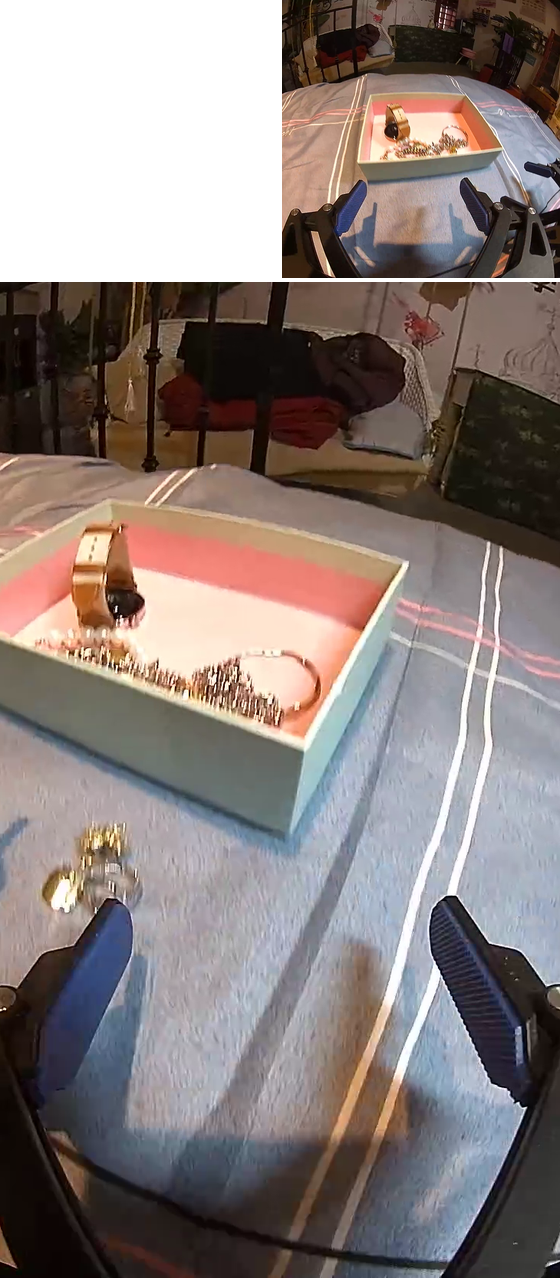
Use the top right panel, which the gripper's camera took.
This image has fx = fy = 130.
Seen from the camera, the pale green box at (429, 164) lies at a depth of 156mm.
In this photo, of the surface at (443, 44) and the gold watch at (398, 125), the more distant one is the surface at (443, 44).
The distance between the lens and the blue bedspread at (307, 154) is 176mm.
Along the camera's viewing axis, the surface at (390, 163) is 142mm out.
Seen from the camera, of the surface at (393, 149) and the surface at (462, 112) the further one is the surface at (462, 112).
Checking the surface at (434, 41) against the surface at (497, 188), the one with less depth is the surface at (497, 188).
